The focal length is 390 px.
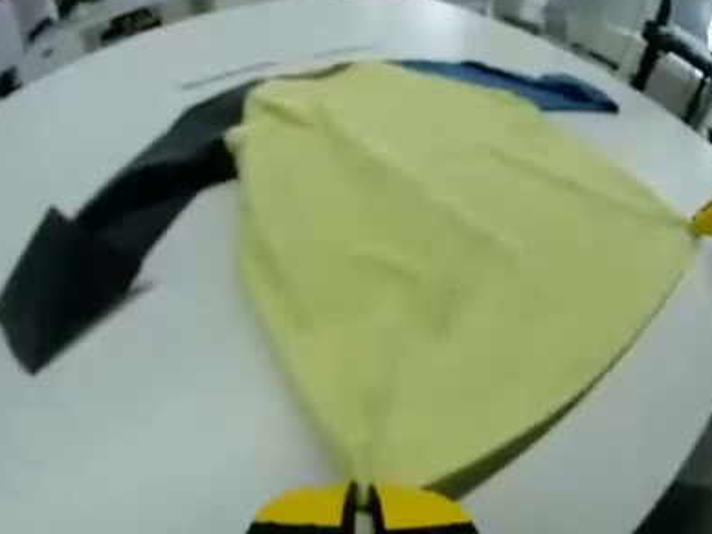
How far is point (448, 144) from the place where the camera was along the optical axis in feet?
0.986

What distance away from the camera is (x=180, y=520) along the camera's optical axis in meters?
0.123

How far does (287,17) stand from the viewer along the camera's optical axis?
673mm

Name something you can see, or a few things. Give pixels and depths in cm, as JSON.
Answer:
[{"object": "garment", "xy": [435, 246], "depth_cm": 21.3}]

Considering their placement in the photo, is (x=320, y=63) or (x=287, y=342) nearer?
(x=287, y=342)

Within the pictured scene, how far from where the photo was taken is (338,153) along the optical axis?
278 millimetres

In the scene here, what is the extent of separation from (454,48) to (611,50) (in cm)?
446.6

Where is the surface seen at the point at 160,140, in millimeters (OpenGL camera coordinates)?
(-176, 120, -313)

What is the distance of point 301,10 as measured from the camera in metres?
0.730

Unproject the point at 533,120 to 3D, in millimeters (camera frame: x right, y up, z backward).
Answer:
(178, 155, -351)

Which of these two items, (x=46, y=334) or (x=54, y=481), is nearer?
(x=54, y=481)

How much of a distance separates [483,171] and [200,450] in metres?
0.260

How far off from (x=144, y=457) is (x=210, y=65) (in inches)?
20.05

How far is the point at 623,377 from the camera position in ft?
0.552

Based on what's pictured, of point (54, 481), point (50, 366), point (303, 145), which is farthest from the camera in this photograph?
point (303, 145)

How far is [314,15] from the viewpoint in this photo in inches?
26.70

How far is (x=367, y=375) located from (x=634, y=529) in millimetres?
150

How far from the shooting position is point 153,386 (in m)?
0.164
